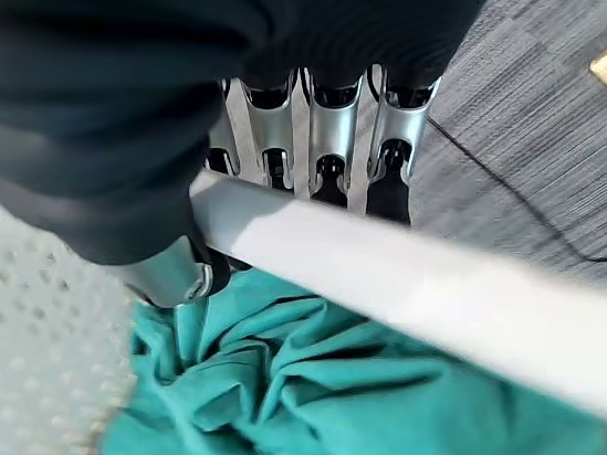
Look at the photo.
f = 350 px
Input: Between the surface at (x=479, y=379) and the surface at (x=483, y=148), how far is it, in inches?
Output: ~21.4 inches
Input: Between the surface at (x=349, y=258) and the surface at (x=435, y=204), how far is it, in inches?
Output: ~22.3 inches
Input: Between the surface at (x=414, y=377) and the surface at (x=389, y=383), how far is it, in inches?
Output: ~0.3 inches
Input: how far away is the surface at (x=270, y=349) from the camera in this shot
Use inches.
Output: ~5.1 inches
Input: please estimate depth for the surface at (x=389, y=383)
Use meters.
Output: ~0.116 meters
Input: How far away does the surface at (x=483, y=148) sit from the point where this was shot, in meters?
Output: ~0.574 meters
